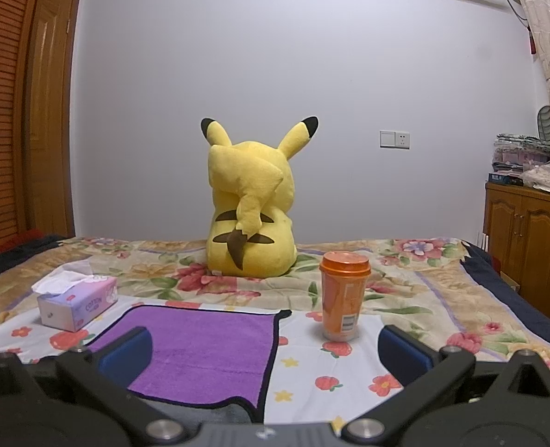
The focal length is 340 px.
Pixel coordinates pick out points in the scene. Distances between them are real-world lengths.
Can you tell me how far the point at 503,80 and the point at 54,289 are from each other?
91.12 inches

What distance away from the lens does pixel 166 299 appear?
0.720 metres

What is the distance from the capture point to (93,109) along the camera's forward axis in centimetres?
185.7

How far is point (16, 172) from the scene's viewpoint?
35.67 inches

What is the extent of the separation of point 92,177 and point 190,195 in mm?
681

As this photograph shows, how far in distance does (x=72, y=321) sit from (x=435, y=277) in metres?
0.877

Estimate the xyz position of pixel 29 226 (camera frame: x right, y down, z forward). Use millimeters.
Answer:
(-850, -6, 972)

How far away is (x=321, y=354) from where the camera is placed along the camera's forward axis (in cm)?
48.5

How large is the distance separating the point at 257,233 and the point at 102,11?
2.003m

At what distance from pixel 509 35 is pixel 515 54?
131 millimetres

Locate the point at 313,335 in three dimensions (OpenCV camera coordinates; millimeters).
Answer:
(65, 184, 544)

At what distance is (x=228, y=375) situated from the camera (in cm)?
41.9

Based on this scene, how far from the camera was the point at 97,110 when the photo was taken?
1.855m

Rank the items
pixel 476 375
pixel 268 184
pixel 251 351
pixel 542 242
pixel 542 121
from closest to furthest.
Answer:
1. pixel 476 375
2. pixel 251 351
3. pixel 268 184
4. pixel 542 242
5. pixel 542 121

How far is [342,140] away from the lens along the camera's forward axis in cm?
179.1

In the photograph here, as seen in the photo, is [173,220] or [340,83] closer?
[340,83]

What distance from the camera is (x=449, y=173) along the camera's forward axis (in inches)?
69.23

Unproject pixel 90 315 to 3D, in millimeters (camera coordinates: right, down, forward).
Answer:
(-340, 164, 549)

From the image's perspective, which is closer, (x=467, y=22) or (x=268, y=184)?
(x=268, y=184)

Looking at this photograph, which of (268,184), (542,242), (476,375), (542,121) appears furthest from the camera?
(542,121)

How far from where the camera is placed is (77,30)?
69.56 inches

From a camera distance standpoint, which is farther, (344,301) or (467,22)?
(467,22)

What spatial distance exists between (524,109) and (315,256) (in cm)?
172.4
